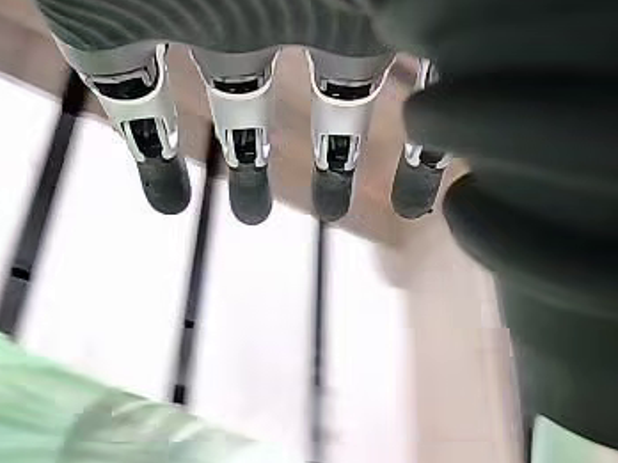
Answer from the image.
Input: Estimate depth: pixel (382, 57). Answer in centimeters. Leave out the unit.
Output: 13.2
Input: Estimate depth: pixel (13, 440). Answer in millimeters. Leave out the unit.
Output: 124
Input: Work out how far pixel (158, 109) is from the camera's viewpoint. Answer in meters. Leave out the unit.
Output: 0.143
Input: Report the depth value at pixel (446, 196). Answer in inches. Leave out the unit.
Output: 3.0
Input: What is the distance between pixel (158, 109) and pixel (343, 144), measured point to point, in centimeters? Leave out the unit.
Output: 5.7
